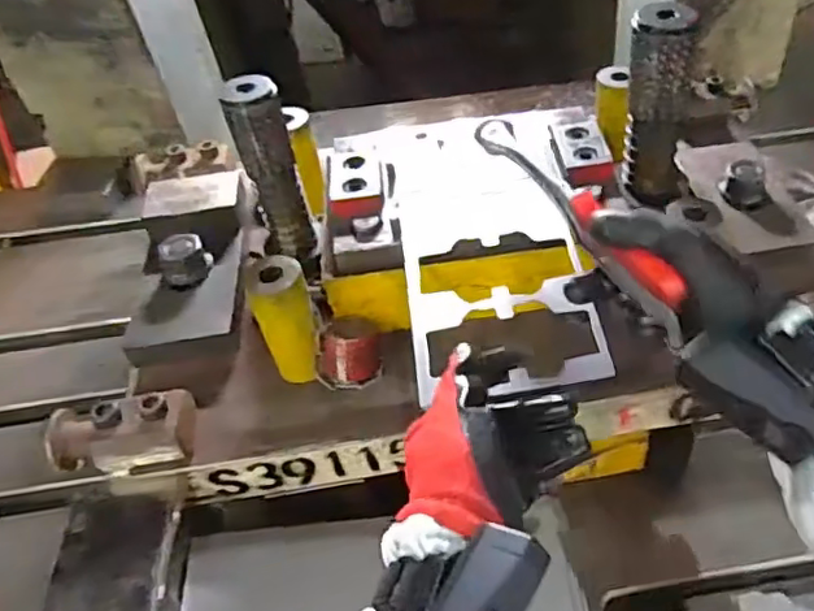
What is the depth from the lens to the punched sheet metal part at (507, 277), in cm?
53.5
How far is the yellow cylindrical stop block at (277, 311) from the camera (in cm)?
52.0
